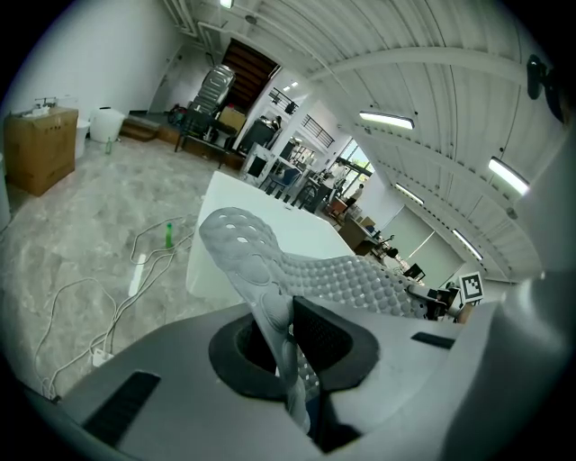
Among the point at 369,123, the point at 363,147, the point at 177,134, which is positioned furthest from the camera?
the point at 363,147

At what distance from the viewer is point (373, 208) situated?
529.5 centimetres

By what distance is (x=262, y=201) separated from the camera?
3.464 feet

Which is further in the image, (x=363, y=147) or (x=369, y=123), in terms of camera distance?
(x=363, y=147)

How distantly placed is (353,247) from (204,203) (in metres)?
2.229

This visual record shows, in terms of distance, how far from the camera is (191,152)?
2334mm

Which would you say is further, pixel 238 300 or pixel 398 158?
pixel 398 158

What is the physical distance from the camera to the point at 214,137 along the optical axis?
8.401 feet

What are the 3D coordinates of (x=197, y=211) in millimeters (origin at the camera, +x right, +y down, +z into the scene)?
(-1002, -204, 1304)

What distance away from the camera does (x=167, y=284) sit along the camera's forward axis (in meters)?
0.652

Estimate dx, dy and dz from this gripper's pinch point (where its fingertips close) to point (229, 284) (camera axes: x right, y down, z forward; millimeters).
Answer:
(-379, 285, 647)

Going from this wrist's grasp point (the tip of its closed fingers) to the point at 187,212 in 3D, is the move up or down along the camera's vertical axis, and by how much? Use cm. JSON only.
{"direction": "up", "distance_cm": 22.7}

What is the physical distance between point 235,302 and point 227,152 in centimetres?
306.4

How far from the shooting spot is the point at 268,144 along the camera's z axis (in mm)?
3125

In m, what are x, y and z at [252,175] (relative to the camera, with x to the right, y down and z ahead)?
(-0.819, -1.208, 2.812)

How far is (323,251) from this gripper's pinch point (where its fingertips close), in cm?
93.4

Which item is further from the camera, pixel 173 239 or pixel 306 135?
pixel 306 135

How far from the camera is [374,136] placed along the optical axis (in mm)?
2642

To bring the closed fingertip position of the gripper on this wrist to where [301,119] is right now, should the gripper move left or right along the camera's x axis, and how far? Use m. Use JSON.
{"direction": "right", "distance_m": 0.266}

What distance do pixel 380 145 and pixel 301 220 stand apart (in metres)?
4.044

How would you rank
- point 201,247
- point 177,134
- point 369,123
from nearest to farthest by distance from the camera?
point 201,247
point 177,134
point 369,123

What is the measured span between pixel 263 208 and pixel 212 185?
0.375 metres

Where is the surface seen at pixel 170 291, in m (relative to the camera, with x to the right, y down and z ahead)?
(-0.739, 0.383, 0.638)

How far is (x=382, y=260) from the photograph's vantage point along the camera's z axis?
4638 millimetres

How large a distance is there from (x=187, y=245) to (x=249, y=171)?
2269mm

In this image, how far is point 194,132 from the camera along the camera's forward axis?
2.212 m

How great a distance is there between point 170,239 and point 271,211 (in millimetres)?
779
